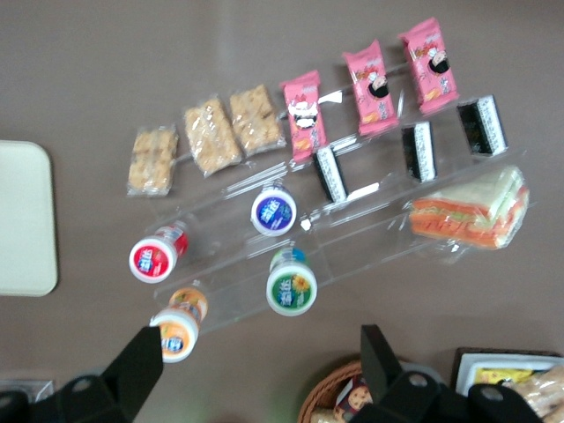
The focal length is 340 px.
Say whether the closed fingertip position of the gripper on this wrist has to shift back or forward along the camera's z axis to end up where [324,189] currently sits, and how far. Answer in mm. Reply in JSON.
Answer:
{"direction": "forward", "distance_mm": 292}

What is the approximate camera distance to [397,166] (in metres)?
0.57

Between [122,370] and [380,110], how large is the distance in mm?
479

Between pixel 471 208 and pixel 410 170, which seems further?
pixel 410 170

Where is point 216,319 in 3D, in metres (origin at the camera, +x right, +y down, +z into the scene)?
(-0.127, 0.196, 0.619)

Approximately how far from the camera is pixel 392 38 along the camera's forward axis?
54.0 cm

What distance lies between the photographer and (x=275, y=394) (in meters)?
0.65

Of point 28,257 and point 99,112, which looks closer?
point 99,112

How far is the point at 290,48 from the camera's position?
54.0 cm

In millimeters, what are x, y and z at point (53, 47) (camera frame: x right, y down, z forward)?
(-369, -262, 534)

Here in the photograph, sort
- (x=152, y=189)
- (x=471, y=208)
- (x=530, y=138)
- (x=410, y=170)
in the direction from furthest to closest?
(x=530, y=138) → (x=152, y=189) → (x=410, y=170) → (x=471, y=208)

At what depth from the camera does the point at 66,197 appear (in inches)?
22.62

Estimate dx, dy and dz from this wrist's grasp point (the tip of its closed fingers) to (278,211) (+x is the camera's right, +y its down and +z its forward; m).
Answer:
(0.000, -0.053, 0.260)

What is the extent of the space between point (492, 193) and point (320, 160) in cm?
19.5

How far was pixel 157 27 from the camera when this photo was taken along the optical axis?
1.745 feet

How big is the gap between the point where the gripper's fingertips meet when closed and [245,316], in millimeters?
486

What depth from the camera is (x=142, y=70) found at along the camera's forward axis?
542mm

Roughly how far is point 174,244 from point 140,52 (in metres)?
0.32

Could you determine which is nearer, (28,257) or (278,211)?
(278,211)

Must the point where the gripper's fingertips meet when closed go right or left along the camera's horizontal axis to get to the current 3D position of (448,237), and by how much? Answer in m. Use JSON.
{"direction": "right", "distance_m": 0.198}

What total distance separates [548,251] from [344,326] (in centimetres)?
39.5

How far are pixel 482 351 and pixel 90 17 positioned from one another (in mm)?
894

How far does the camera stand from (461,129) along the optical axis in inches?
22.16

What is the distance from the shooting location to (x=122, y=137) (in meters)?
0.56

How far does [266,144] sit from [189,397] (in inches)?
19.69

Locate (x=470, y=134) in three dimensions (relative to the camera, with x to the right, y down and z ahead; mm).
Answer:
(251, -106, 460)

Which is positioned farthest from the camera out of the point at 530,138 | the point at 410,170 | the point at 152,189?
the point at 530,138
